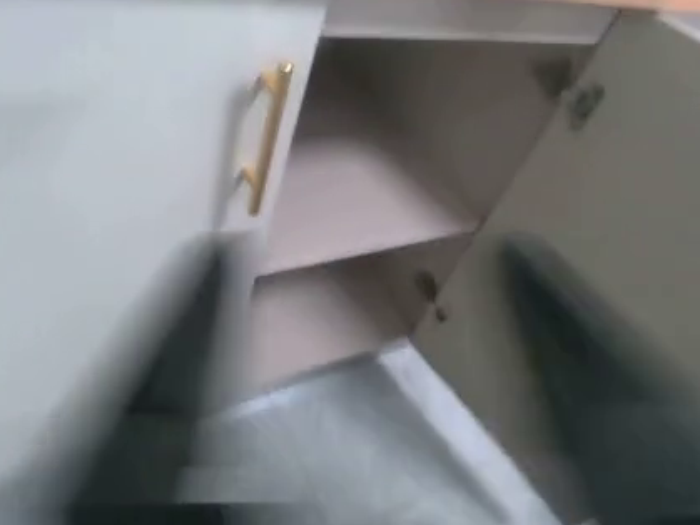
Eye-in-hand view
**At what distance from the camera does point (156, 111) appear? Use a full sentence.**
The distance from the camera to point (156, 111) is 37.2 centimetres.

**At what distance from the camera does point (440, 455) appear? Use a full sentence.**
The distance from the camera to point (440, 455) is 101.0 centimetres.

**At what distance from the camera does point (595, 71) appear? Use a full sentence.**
The distance from the camera to point (595, 71) is 62.5 centimetres.

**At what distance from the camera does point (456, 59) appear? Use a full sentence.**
The distance from the camera to point (456, 59) is 79.9 centimetres.

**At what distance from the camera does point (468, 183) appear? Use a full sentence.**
The distance from the camera to point (468, 183) is 82.2 centimetres.

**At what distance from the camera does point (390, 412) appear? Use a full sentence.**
The distance from the camera to point (390, 412) is 103.3 centimetres.

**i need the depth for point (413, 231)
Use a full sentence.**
The z-distance from the camera to point (413, 231) is 78.2 centimetres.

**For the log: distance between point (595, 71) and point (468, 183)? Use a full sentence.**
The 3D distance between point (595, 71) and point (468, 183) comes to 24.2 centimetres.

